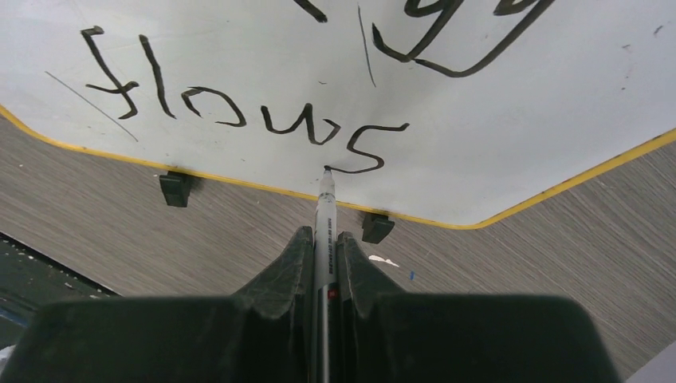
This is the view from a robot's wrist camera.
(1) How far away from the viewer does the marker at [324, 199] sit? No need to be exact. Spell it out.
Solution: Sixteen centimetres
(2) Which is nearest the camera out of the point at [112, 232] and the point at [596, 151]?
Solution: The point at [596, 151]
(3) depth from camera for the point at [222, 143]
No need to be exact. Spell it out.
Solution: Eighteen centimetres
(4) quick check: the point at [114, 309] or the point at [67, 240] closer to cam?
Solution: The point at [114, 309]
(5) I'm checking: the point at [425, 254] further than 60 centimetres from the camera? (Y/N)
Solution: N
